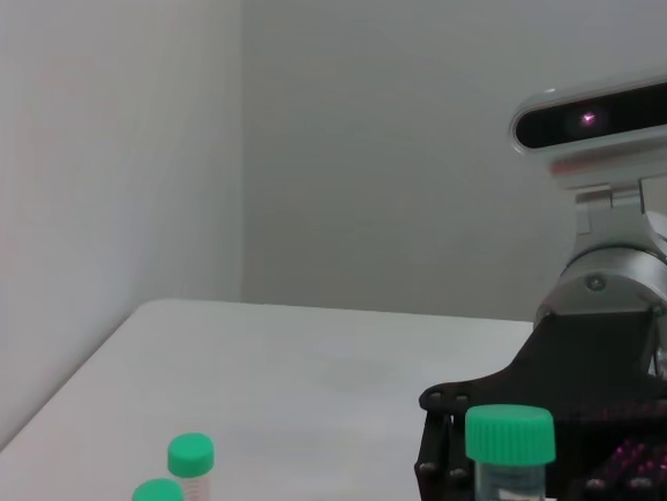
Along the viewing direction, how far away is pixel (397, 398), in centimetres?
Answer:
64.0 centimetres.
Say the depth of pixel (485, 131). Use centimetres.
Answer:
105.1 centimetres.
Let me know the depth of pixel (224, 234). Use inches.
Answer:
41.9 inches.
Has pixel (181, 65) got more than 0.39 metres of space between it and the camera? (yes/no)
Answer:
Yes.
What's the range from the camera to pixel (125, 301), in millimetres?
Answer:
763 millimetres.
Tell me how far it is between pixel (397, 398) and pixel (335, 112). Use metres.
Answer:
0.556 metres.
